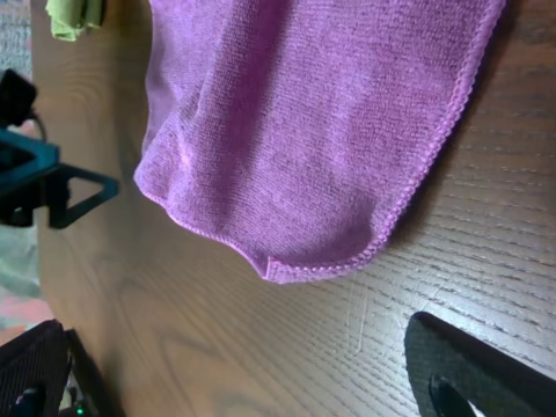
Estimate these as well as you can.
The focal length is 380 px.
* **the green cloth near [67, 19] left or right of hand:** left
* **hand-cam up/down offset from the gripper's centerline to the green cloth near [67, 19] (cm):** up 9
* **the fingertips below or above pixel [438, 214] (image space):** below
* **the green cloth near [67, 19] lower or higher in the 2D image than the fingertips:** higher
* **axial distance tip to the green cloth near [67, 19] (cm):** 37
